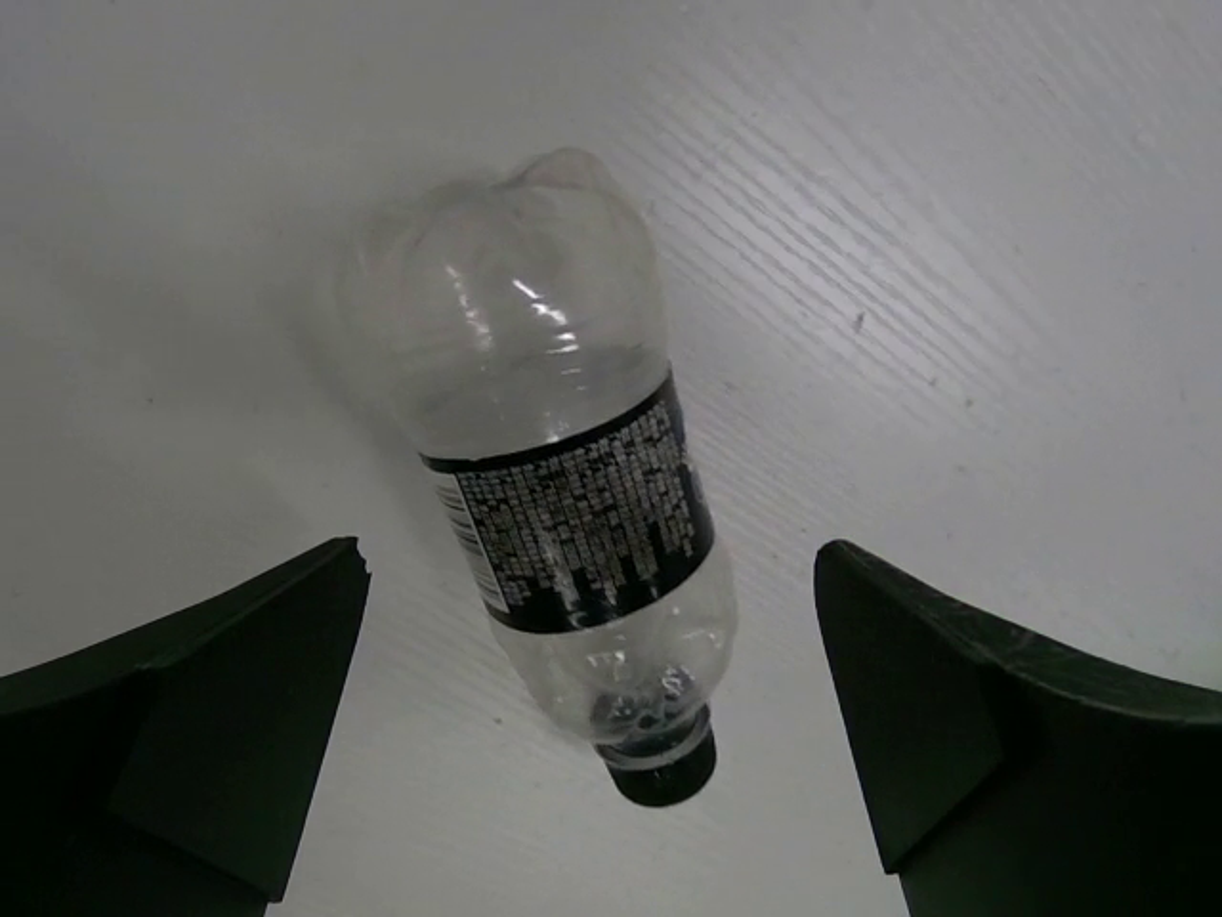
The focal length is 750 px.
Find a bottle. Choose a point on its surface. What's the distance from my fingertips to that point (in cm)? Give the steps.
Where the fingertips would meet: at (587, 550), depth ~ 14.9 cm
Bottle: at (503, 300), depth ~ 13.3 cm
Forward = object depth - fingertip depth = 13.3 - 14.9 = -1.6 cm
Right of the fingertips ~ -1.4 cm
Down from the fingertips ~ -4.6 cm
Distance = sqrt(forward**2 + right**2 + down**2) = sqrt((-1.6)**2 + (-1.4)**2 + (-4.6)**2) = 5.1 cm
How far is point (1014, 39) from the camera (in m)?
0.191
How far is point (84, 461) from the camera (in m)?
0.177
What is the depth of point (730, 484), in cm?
20.8
